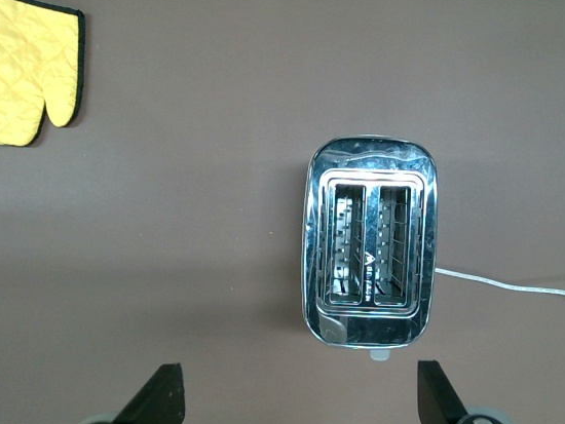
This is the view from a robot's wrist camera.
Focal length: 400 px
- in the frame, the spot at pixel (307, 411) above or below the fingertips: below
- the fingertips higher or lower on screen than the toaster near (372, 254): lower
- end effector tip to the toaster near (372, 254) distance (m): 0.308
